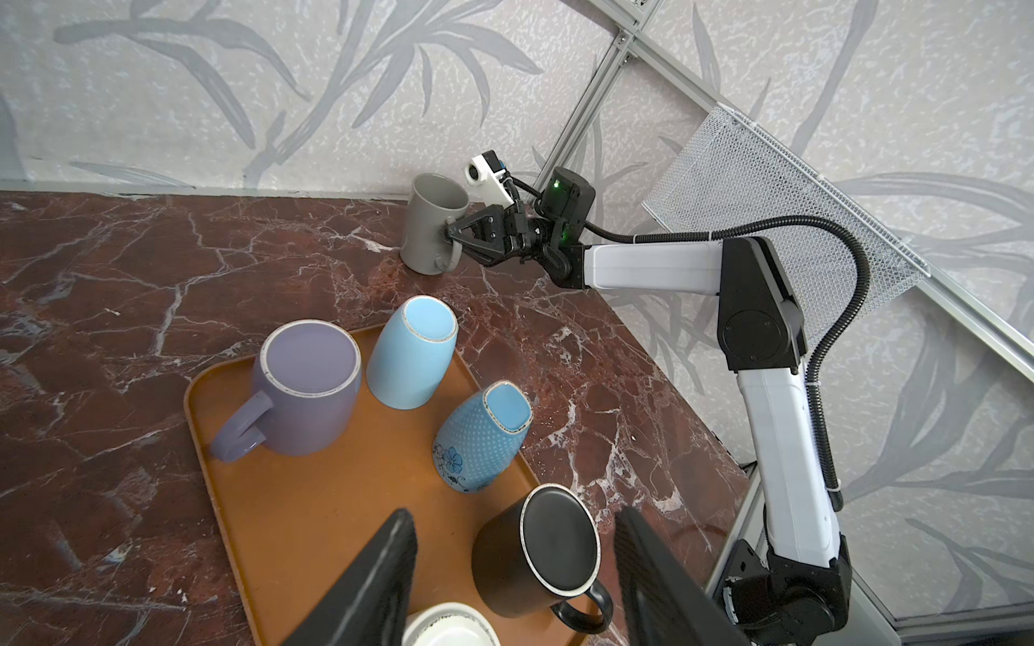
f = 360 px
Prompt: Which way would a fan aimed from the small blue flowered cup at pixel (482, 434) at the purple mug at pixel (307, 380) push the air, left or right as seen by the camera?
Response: Left

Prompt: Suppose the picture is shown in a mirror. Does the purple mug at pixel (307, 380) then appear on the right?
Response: Yes

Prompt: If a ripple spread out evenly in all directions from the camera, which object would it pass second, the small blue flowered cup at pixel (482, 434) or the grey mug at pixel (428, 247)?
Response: The grey mug

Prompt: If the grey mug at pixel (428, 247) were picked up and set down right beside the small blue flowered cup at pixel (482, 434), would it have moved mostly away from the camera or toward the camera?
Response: Toward the camera

